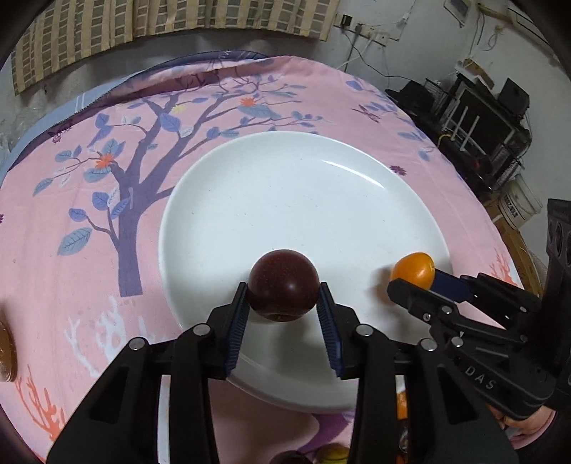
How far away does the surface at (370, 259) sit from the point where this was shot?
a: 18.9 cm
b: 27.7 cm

a

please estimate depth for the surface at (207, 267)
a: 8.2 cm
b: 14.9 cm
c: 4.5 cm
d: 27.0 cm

b

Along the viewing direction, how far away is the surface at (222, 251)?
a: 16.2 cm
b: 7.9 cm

a

